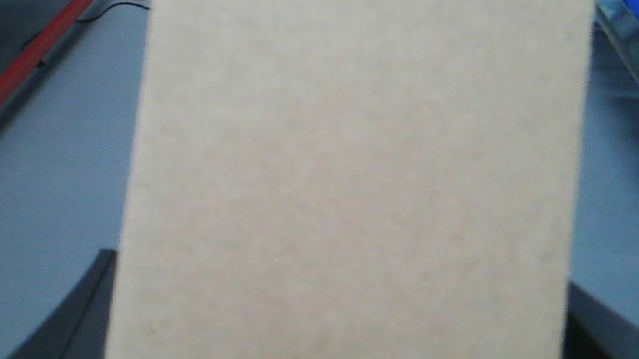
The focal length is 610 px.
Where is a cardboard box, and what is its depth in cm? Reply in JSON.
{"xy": [366, 153], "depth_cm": 7.4}
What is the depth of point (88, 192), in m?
1.356
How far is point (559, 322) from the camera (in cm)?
7.5
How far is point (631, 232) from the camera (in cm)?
138.1
